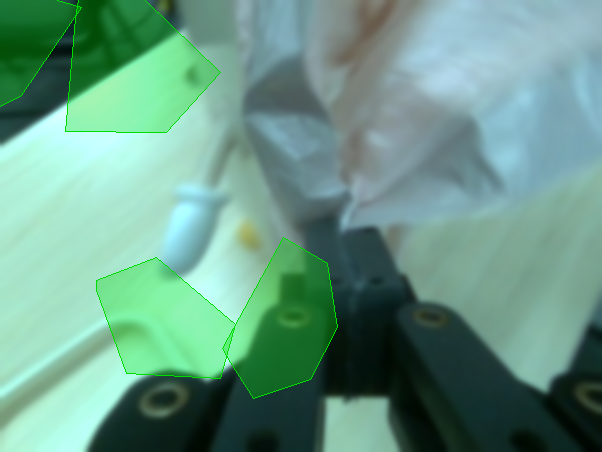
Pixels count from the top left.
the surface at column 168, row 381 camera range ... 6 centimeters
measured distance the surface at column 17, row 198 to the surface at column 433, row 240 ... 44 centimeters
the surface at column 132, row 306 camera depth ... 38 centimeters
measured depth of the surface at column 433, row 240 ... 44 centimeters
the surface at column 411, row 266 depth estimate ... 42 centimeters
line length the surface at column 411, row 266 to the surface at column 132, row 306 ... 28 centimeters
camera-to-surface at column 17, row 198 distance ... 42 centimeters
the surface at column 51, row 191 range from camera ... 43 centimeters
